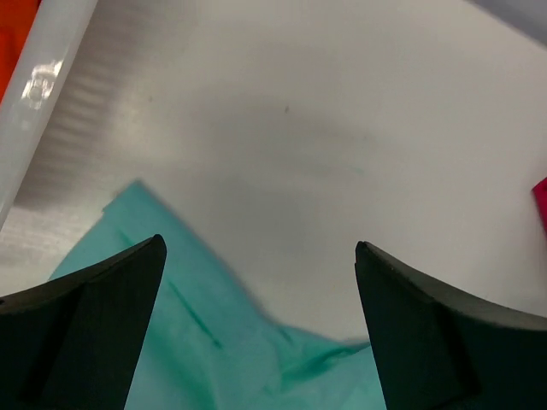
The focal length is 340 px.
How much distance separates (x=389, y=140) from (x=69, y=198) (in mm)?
281

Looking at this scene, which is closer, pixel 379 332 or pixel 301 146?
pixel 379 332

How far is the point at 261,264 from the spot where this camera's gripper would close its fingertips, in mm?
166

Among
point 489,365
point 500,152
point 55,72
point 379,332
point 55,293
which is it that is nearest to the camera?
point 489,365

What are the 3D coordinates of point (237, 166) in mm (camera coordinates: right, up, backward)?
(-30, 34, -283)

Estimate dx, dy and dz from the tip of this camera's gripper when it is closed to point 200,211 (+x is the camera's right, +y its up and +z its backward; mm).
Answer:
(-55, 14, -133)

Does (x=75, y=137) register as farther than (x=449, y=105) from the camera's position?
No

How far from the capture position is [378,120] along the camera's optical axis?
1.024 feet

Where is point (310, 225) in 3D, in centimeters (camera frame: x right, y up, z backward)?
(3.6, -1.8, -31.7)

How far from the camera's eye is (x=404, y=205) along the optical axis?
0.345 m

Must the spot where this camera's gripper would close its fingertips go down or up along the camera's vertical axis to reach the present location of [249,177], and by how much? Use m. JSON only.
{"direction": "up", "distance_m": 0.043}

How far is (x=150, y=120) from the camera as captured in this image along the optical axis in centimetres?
25.5

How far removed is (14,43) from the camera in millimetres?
208

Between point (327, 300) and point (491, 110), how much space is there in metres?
0.264

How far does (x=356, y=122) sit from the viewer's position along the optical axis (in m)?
0.306

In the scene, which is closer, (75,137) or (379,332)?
(379,332)

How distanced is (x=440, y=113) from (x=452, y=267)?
0.588ft

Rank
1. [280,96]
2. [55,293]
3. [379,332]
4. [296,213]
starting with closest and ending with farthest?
[55,293], [379,332], [280,96], [296,213]

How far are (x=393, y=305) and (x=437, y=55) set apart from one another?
0.299m

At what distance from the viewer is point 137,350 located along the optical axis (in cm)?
12.1

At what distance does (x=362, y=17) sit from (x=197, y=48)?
0.145 meters

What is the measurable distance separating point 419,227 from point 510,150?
0.140 metres

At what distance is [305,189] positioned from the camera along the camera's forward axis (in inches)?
12.06

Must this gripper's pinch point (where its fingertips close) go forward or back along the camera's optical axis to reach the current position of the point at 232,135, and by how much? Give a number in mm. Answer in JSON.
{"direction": "forward", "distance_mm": 126}

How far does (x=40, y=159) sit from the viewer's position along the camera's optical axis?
9.43 inches

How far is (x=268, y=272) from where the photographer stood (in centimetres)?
31.6

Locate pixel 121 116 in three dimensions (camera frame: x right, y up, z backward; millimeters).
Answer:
(-112, 68, -248)
